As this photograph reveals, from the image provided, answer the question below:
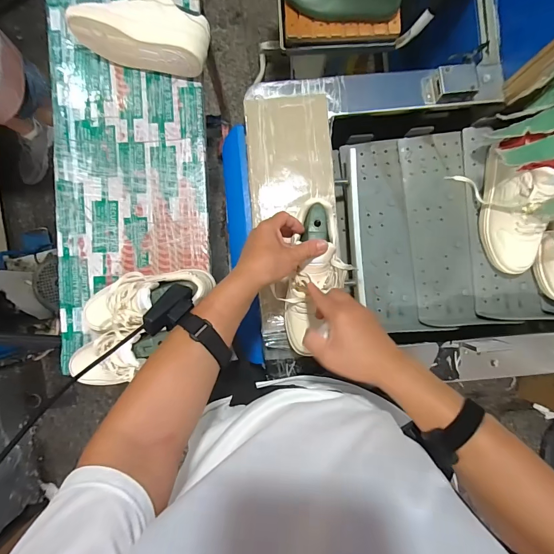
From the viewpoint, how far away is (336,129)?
69.7 cm

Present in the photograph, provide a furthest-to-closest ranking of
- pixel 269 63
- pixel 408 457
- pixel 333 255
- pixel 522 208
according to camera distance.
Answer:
pixel 269 63 → pixel 522 208 → pixel 333 255 → pixel 408 457

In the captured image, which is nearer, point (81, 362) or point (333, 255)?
point (333, 255)

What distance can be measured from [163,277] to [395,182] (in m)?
0.498

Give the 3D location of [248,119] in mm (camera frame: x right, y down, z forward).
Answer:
(-55, -299, 656)

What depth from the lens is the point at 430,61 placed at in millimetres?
894

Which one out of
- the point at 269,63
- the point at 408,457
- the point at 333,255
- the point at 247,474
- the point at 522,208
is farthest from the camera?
the point at 269,63

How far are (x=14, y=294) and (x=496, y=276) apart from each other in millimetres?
1187

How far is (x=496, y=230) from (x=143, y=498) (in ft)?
2.280

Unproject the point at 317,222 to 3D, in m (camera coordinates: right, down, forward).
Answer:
(0.063, -0.085, 0.536)

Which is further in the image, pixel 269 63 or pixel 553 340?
pixel 269 63

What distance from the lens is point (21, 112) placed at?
94.0 cm

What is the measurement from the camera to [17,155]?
1.315 meters

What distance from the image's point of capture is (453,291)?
69.7cm

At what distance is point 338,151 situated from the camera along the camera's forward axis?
0.717m

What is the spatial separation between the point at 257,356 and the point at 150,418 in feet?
1.245

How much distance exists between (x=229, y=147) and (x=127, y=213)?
25.5 centimetres

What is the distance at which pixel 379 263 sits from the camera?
709mm

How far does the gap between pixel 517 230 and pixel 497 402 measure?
1022 mm

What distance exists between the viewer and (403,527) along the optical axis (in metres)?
0.259

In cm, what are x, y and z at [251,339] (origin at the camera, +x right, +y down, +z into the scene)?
(-5.3, 12.8, 70.0)

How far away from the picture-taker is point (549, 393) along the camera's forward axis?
1.264 meters

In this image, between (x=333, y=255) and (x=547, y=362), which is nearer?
(x=333, y=255)
